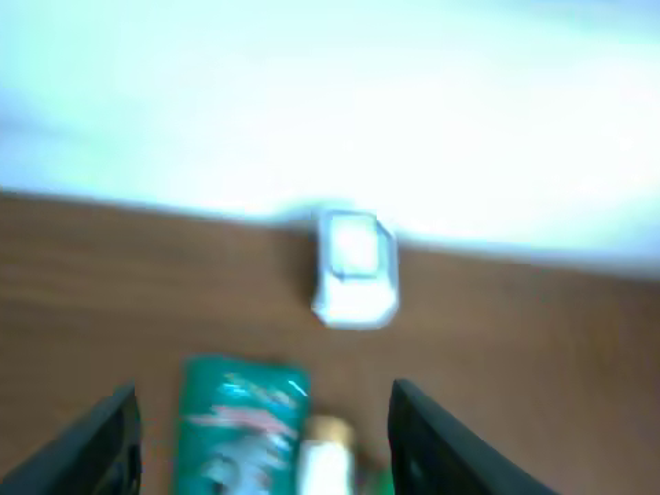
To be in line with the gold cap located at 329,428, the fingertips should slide 6.6 centimeters right.
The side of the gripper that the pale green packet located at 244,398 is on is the left.
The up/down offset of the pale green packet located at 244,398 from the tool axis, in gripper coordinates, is 29.4 centimeters down.
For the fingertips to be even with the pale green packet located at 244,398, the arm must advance 30.1 centimeters.
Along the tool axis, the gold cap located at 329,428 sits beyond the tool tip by 27.4 centimeters.
